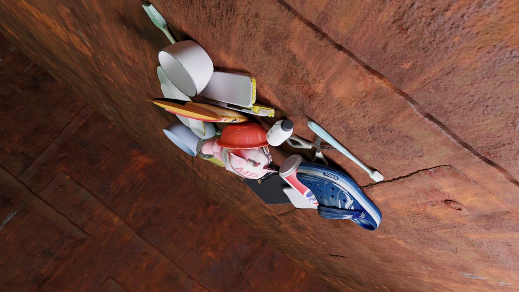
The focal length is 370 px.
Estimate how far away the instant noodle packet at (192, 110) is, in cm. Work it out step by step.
Endpoints: (153, 103), (246, 117)
Physical size ≈ 20.9 cm
Apparent size = √((246 − 153)² + (117 − 103)²) = 94 px
Depth = focal length × physical size / apparent size = 370 × 20.9 / 94 = 82.3 cm
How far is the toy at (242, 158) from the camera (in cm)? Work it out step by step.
Endpoints: (199, 152), (270, 164)
Physical size ≈ 18.7 cm
Apparent size = √((270 − 199)² + (164 − 152)²) = 72 px
Depth = focal length × physical size / apparent size = 370 × 18.7 / 72 = 96.1 cm
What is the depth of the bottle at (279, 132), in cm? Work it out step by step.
Endpoints: (268, 142), (292, 121)
Physical size ≈ 6.9 cm
Apparent size = √((292 − 268)² + (142 − 121)²) = 32 px
Depth = focal length × physical size / apparent size = 370 × 6.9 / 32 = 79.8 cm
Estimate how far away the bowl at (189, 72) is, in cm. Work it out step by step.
Endpoints: (166, 46), (200, 92)
Physical size ≈ 11.8 cm
Apparent size = √((200 − 166)² + (92 − 46)²) = 57 px
Depth = focal length × physical size / apparent size = 370 × 11.8 / 57 = 76.6 cm
